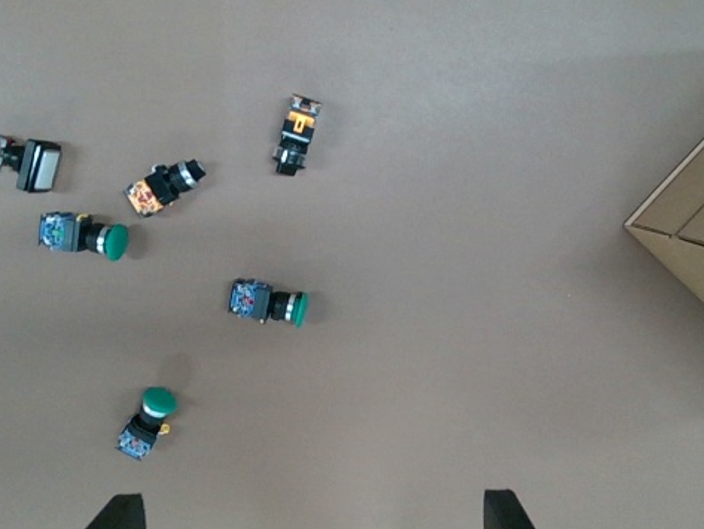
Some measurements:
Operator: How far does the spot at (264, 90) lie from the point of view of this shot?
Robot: 58 centimetres.
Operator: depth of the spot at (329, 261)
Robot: 61 centimetres.
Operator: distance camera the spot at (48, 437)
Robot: 65 centimetres.
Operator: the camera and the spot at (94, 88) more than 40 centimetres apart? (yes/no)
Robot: Yes.
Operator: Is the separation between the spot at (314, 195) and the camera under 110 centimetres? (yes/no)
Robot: Yes.
